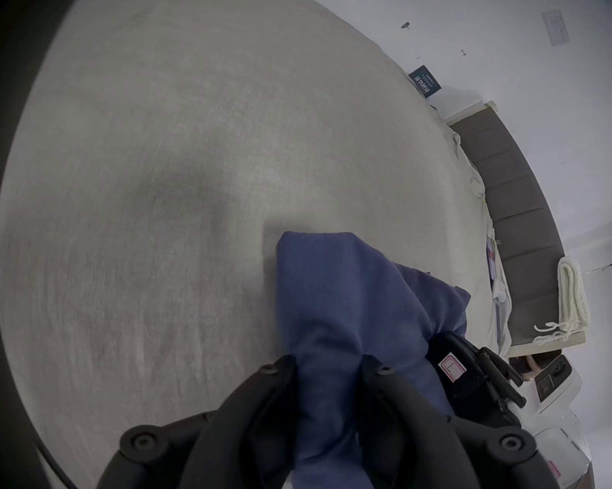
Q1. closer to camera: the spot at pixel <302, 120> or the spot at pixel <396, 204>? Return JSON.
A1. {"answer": "spot at pixel <302, 120>"}

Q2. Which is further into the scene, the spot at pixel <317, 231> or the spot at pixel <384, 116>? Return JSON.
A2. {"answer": "spot at pixel <384, 116>"}

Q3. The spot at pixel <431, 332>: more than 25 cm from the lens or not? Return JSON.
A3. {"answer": false}

